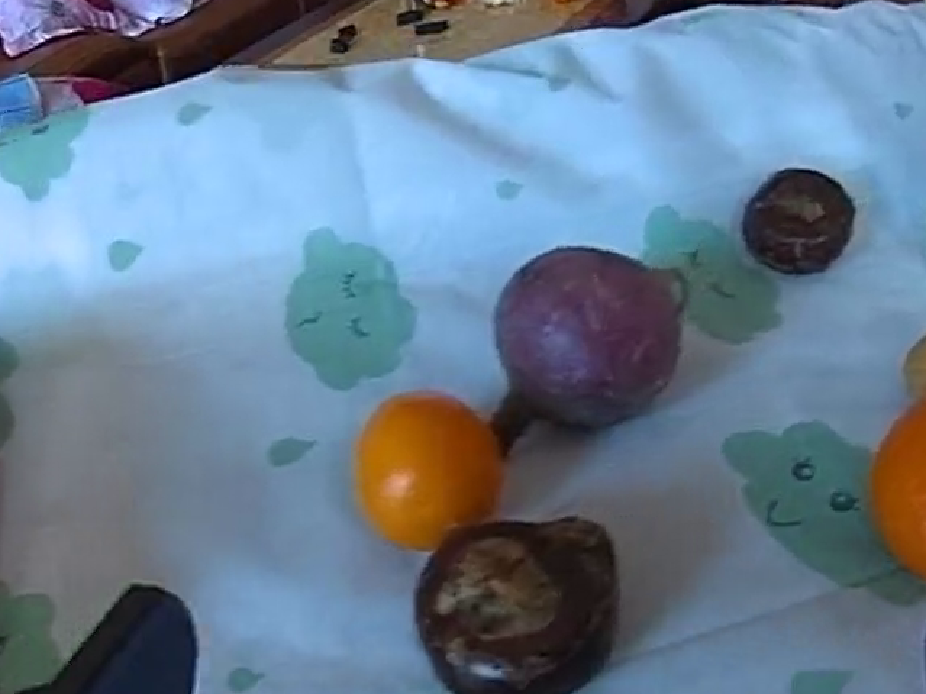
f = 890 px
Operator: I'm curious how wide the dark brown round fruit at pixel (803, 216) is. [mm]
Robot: About 37 mm
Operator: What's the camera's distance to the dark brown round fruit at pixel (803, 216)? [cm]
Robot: About 29.5 cm
